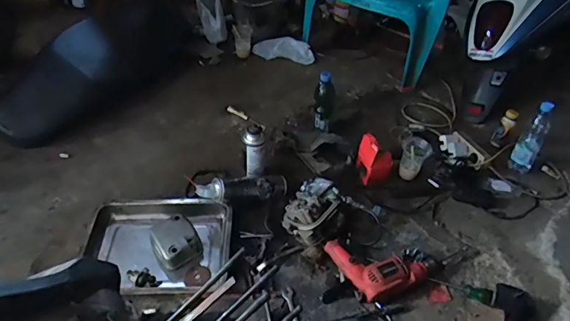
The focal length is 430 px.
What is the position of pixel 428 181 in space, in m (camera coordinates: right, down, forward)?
(0.438, 0.065, 1.297)

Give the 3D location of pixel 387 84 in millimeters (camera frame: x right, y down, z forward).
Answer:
(414, -306, 1720)

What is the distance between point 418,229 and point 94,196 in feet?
2.96

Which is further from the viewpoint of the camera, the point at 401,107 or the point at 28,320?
the point at 401,107

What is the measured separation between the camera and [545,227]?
1.14 m

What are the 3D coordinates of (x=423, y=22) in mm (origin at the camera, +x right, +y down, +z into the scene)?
(491, -488, 1496)

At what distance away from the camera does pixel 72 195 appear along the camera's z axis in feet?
4.06

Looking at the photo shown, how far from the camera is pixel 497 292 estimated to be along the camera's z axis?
0.99 meters

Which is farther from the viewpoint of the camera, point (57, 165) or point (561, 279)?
point (57, 165)

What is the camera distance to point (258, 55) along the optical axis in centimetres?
185.6

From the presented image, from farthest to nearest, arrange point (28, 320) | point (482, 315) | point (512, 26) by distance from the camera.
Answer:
1. point (512, 26)
2. point (482, 315)
3. point (28, 320)

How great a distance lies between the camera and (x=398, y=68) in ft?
6.69

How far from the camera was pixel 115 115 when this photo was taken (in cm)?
153.4

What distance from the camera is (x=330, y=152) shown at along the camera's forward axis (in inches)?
51.37

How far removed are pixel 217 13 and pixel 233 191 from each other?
99.9cm

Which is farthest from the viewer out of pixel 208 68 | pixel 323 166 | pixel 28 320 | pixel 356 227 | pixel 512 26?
pixel 208 68

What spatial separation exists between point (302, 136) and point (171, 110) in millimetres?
540

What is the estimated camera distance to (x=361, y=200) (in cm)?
116.6

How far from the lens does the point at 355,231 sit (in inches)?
44.44

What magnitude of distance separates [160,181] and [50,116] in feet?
1.57

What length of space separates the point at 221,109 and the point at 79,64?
0.51 metres

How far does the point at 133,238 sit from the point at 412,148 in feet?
2.62

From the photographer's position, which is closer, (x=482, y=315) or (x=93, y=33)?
(x=482, y=315)
